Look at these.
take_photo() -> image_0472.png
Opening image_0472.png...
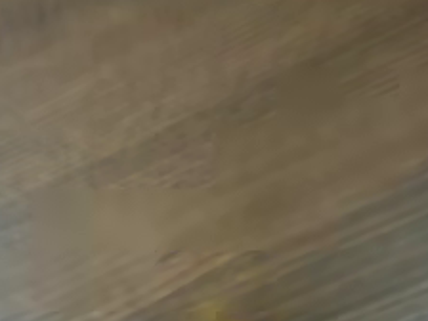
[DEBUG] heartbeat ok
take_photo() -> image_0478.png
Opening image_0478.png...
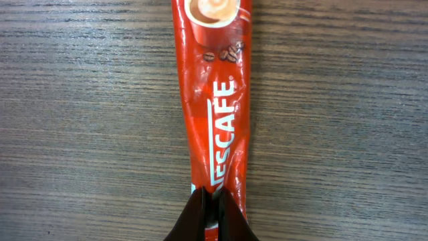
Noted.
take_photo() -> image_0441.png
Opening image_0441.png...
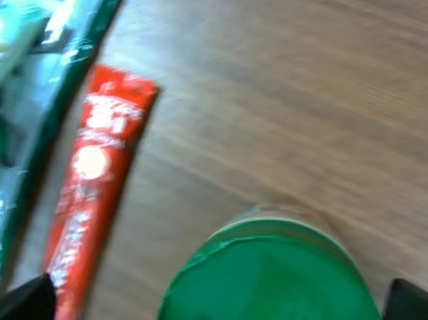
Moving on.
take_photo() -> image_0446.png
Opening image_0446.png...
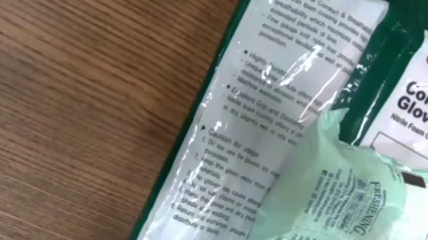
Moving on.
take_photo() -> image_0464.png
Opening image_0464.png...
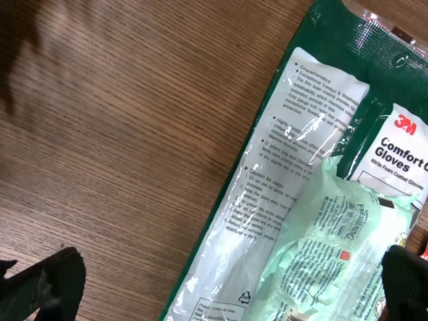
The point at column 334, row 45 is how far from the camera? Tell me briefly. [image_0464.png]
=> 0.173 m from the camera.
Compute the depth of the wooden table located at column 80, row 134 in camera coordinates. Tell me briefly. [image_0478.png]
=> 0.103 m, roughly.
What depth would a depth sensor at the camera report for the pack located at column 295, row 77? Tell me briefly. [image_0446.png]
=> Looks like 0.183 m.
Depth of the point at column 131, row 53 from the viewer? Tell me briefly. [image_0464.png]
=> It's roughly 0.172 m from the lens.
